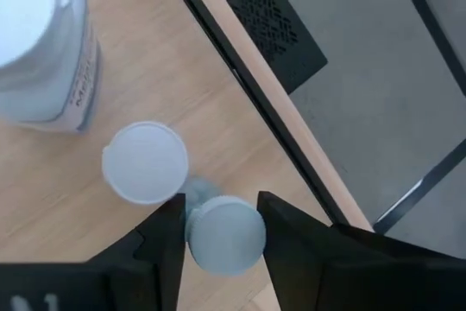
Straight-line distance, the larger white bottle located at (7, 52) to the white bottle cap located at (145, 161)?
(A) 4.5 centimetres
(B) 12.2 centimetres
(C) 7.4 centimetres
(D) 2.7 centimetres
A
